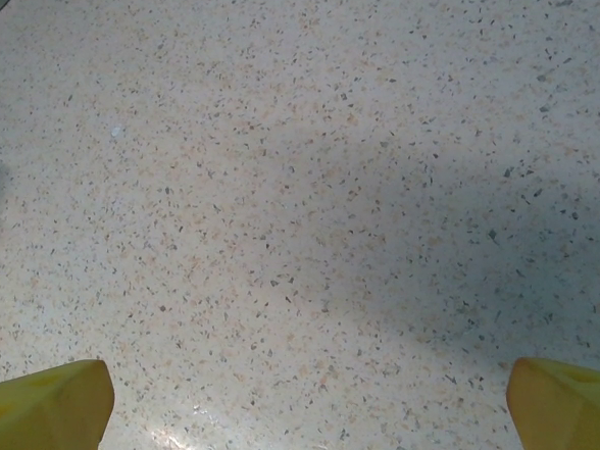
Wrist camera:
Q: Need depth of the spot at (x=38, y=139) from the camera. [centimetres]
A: 31.2
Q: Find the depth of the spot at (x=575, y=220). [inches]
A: 6.9
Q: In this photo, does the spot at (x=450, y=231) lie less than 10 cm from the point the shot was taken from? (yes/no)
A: No.
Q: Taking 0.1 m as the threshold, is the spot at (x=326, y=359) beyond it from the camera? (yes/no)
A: Yes.
